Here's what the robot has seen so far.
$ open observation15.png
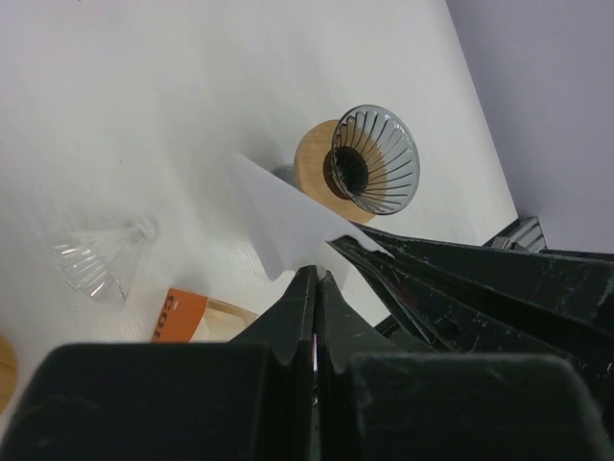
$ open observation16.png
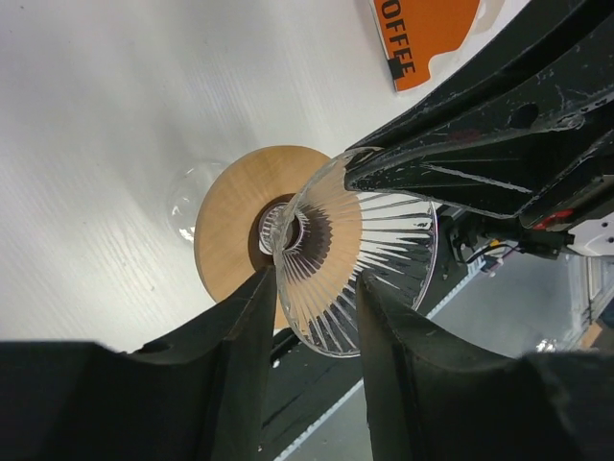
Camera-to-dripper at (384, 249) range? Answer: About 8.9 inches.
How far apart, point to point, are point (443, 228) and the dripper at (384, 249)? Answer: About 14.2 inches, straight-line.
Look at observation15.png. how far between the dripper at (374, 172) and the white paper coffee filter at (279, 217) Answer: Around 11.1 inches, point to point.
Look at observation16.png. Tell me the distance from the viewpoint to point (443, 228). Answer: I'd estimate 21.8 inches.
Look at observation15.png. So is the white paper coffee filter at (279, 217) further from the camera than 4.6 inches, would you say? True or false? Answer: true
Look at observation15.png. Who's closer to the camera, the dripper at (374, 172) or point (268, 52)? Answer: The dripper at (374, 172), I think.
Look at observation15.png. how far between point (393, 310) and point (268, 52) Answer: I'd say 18.4 inches.
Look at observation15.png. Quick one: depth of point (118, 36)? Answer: Point (118, 36) sits about 17.2 inches away.
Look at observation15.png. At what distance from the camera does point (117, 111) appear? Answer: Roughly 16.9 inches from the viewpoint.
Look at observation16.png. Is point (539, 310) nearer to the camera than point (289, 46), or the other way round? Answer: I'd say point (289, 46).
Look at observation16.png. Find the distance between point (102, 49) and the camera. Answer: Point (102, 49) sits about 11.1 inches away.
